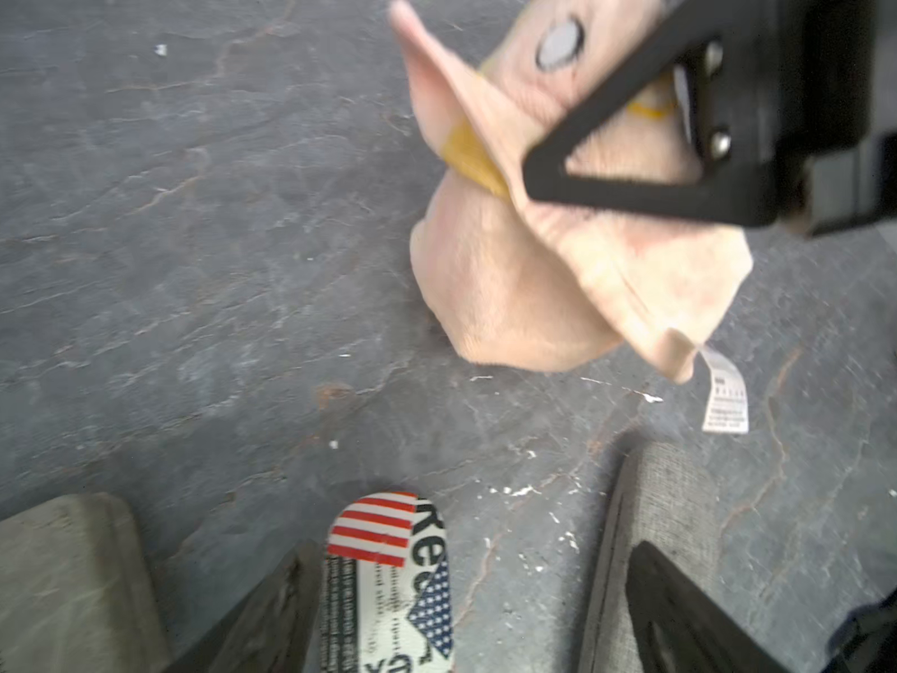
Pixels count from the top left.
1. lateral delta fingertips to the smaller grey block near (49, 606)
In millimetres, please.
That's 168 mm to the left.
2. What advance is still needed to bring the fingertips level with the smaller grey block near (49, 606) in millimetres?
25 mm ahead.
